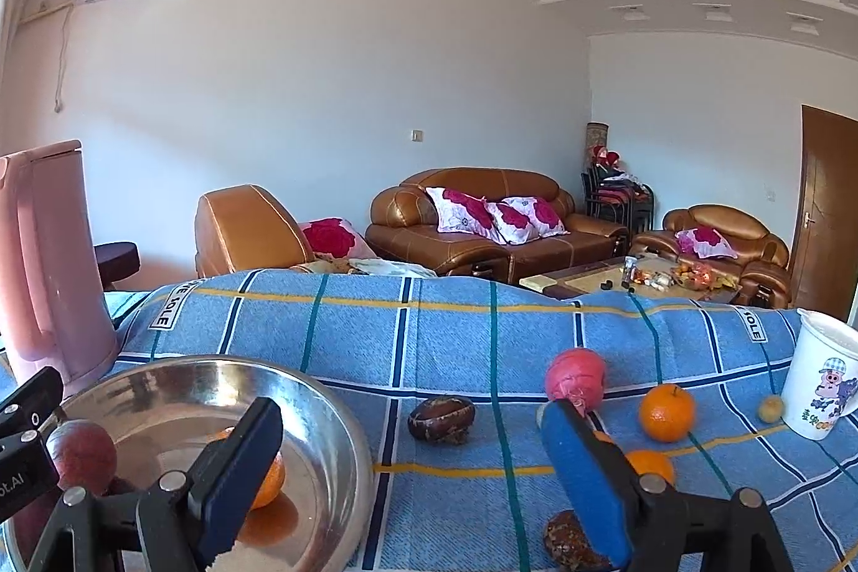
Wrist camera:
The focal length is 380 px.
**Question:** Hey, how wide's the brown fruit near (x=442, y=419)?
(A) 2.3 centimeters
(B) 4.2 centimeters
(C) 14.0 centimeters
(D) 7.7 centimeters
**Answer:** B

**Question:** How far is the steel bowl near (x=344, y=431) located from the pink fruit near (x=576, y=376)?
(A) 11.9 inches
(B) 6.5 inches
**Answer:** B

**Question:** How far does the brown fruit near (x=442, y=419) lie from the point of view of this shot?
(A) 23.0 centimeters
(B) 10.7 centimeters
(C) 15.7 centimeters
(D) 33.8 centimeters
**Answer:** A

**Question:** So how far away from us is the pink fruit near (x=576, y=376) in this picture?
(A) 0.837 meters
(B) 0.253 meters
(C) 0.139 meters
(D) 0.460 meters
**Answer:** B

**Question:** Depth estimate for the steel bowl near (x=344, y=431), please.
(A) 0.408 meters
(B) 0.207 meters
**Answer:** B

